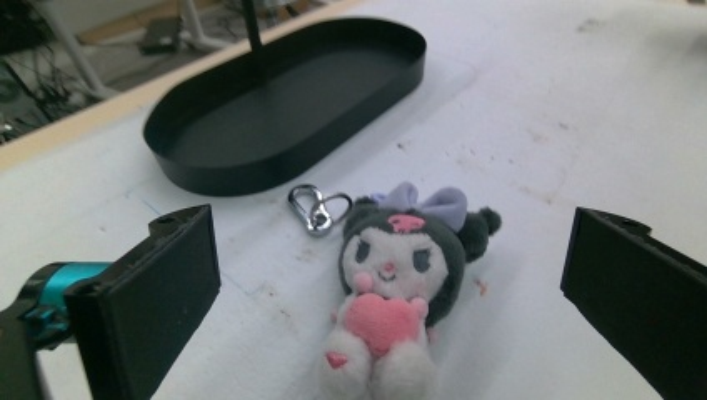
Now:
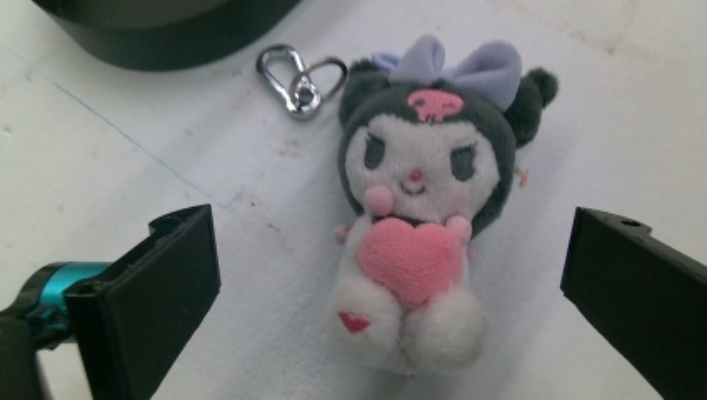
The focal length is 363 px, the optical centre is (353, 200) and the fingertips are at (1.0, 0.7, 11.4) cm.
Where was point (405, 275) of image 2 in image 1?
[374, 327]
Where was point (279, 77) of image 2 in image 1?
[303, 205]
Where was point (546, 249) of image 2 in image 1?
[501, 344]
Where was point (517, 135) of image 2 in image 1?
[468, 250]
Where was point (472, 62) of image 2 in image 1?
[434, 199]
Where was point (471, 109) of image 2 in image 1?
[429, 226]
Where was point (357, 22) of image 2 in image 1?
[364, 173]
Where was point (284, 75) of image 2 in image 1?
[307, 204]
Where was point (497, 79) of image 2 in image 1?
[450, 210]
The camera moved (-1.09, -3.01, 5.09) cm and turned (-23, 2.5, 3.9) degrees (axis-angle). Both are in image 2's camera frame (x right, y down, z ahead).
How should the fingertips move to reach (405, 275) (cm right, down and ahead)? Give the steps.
In image 1: (374, 327)
Lens distortion: small
With the camera's turn undone = (374, 327) rotated by (23, -2.5, -3.9) degrees = (361, 175)
Disparity in y = 175 − 275 = -100 px
Pixels from centre = 175 − 200 = -25 px
Depth = (focal length × move down − pixels from centre × move ahead) ÷ disparity = (363 × (-3.01) − (-25) × 5.09) ÷ (-100) = (-1092.63 − (-127.25)) ÷ (-100) = -965.38 ÷ (-100) = 9.7 cm
Right of the camera = (x − centre x) × depth ÷ focal length = (405 − 353) × 9.7 ÷ 363 = 1.4 cm
Down from the camera = (y − centre y) × depth ÷ focal length = (275 − 200) × 9.7 ÷ 363 = 2.0 cm
From the fingertips = (right, down, depth) − fingertips = (1.4, 2.0, 9.7) − (1.0, 0.7, 11.4) = (0.4, 1.3, -1.7) cm
Between the fingers? yes
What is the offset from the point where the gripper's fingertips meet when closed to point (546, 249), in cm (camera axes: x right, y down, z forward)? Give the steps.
In image 1: (501, 344)
Lens distortion: small
With the camera's turn undone = (501, 344) rotated by (23, -2.5, -3.9) degrees = (478, 182)
Disparity in x = 478 − 546 = -68 px
Pixels from centre = 478 − 353 = 125 px
Depth = (focal length × move right − pixels from centre × move ahead) ÷ disparity = (363 × (-1.09) − 125 × 5.09) ÷ (-68) = (-395.67 − 636.25) ÷ (-68) = -1031.92 ÷ (-68) = 15.2 cm
Right of the camera = (x − centre x) × depth ÷ focal length = (546 − 353) × 15.2 ÷ 363 = 8.1 cm
Down from the camera = (y − centre y) × depth ÷ focal length = (249 − 200) × 15.2 ÷ 363 = 2.1 cm
From the fingertips = (right, down, depth) − fingertips = (8.1, 2.1, 15.2) − (1.0, 0.7, 11.4) = (7.1, 1.4, 3.8) cm
Between the fingers? no
